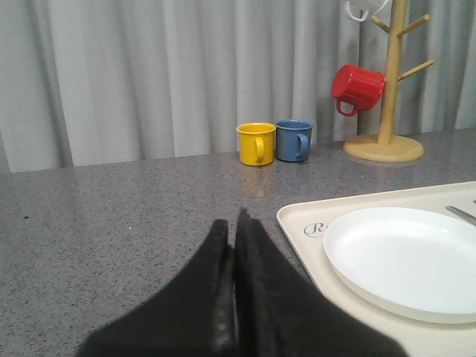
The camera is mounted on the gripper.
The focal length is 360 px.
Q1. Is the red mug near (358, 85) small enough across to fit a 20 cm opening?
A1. Yes.

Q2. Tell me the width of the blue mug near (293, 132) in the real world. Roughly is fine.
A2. About 7 cm.

